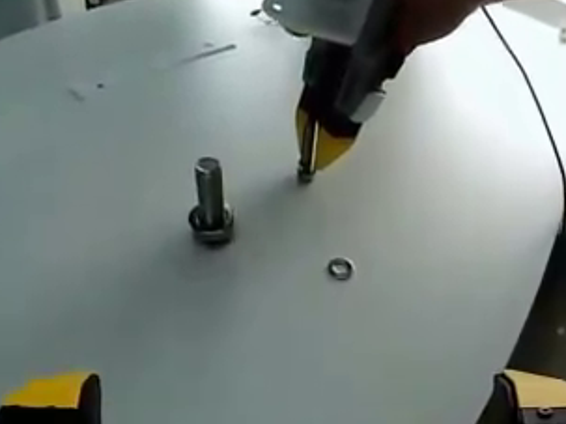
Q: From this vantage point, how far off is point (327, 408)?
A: Close to 209 millimetres.
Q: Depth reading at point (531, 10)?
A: That's 1902 millimetres.
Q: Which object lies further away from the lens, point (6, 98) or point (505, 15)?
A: Probably point (505, 15).
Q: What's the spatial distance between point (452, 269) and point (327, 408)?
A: Close to 153 millimetres.
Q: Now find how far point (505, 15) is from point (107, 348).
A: Straight line: 1753 millimetres.
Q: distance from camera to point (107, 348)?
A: 226 millimetres or so.
